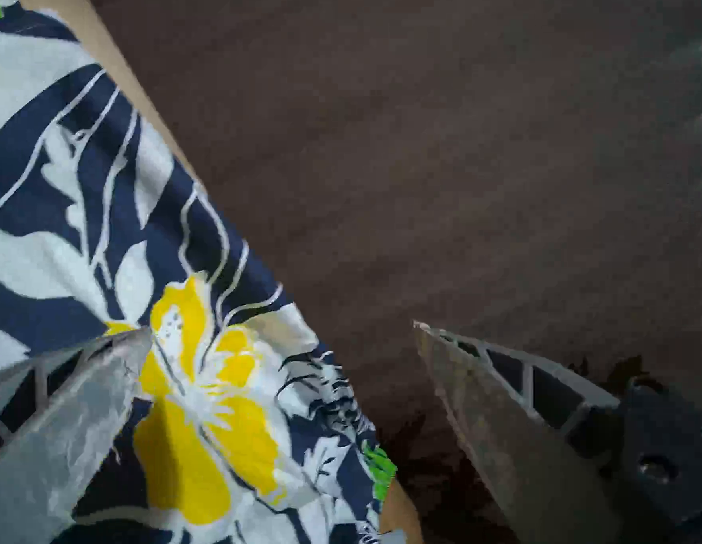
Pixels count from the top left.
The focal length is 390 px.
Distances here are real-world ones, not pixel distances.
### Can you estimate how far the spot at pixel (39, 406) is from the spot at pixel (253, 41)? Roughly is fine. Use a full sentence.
The distance from the spot at pixel (253, 41) to the spot at pixel (39, 406) is 81 cm.

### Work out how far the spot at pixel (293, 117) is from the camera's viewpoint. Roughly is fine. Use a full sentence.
Seen from the camera, the spot at pixel (293, 117) lies at a depth of 81 cm.

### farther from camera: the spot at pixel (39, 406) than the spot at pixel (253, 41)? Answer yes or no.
no

